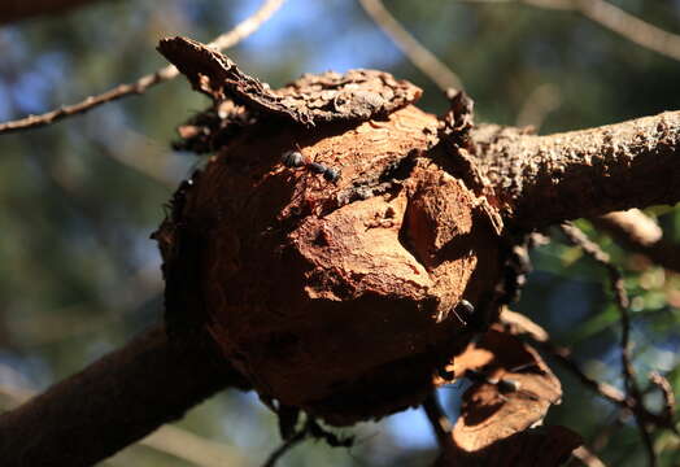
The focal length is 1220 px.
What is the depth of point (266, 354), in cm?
19.4
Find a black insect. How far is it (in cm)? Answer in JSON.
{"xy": [312, 166], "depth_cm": 18.8}
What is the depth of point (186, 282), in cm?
19.8
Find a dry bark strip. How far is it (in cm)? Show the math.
Pixel: (296, 95)
Opposite edges: (158, 48), (415, 100)
Apparent size = sqrt((415 - 158)^2 + (100 - 48)^2) = 262 px
Physical size ≈ 4.2 cm
Depth = focal length * physical size / apparent size = 1220 * 4.2 / 262 = 19.6 cm
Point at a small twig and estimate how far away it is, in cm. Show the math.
Pixel: (575, 370)
Opposite edges: (502, 313), (675, 431)
Apparent size = sqrt((675 - 502)^2 + (431 - 313)^2) = 209 px
Physical size ≈ 3.8 cm
Depth = focal length * physical size / apparent size = 1220 * 3.8 / 209 = 22.2 cm
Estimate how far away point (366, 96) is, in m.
0.197
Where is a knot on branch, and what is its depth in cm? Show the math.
Pixel: (327, 239)
Opposite edges: (182, 39), (421, 400)
Apparent size = sqrt((421 - 182)^2 + (400 - 39)^2) = 433 px
Physical size ≈ 6.8 cm
Depth = focal length * physical size / apparent size = 1220 * 6.8 / 433 = 19.2 cm
